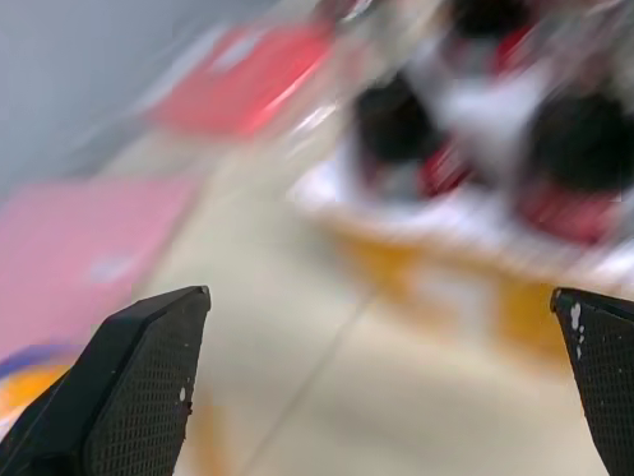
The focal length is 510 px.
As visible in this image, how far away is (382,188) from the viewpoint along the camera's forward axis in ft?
0.759

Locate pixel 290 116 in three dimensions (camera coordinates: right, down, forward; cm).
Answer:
(-2.5, -11.5, 48.8)

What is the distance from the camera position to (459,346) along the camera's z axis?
0.886ft

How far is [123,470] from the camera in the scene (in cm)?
6.3

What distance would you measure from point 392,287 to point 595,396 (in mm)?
190

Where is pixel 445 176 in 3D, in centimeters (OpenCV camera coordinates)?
(5.8, -2.7, 22.6)

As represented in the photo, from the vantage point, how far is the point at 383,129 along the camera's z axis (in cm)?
21.7

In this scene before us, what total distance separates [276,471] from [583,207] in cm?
20.5

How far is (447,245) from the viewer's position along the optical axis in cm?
20.6

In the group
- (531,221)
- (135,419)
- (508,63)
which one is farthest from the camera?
(508,63)

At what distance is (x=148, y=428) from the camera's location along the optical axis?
0.071 m

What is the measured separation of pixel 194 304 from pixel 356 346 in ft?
0.711

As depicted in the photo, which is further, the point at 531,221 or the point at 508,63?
the point at 508,63

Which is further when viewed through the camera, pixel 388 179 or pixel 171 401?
pixel 388 179

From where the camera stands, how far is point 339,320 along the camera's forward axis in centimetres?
31.6

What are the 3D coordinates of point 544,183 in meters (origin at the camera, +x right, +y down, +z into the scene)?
(0.081, -0.020, 0.178)

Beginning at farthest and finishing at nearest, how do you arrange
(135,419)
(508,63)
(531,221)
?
(508,63) > (531,221) > (135,419)

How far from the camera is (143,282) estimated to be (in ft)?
1.368

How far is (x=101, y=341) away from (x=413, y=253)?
6.81 inches

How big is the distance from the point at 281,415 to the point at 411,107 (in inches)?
7.35

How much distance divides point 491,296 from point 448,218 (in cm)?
4.1

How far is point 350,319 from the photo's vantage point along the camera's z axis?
314 millimetres

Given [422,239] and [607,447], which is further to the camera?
[422,239]
